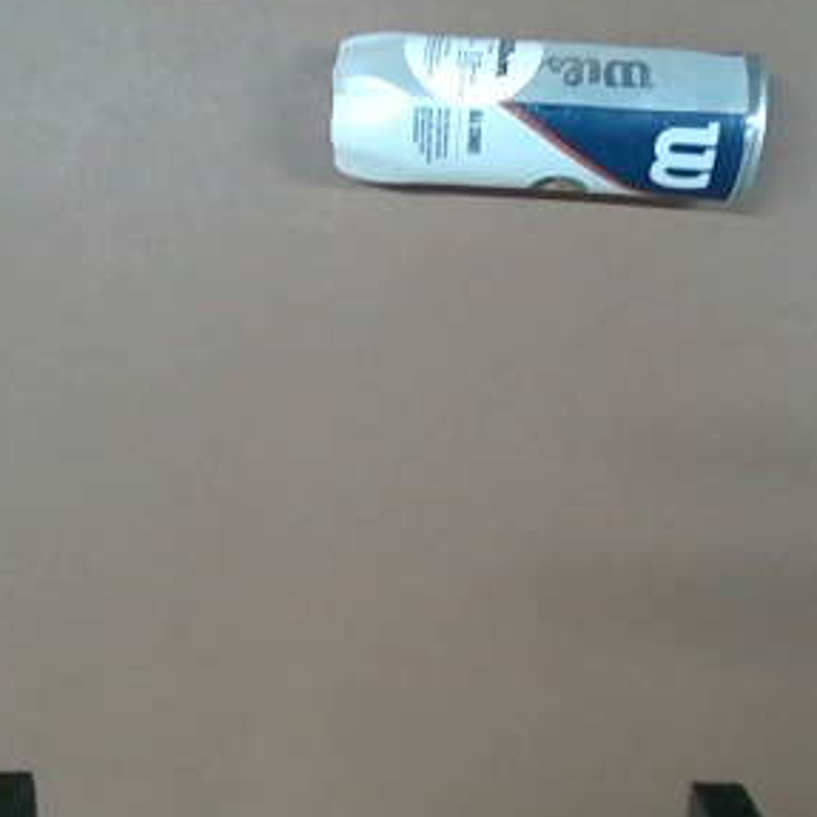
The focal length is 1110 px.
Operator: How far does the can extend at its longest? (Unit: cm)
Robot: 21.3 centimeters.
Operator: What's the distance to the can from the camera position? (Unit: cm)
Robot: 54.4 centimeters.
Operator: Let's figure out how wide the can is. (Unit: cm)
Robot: 7.3 centimeters.
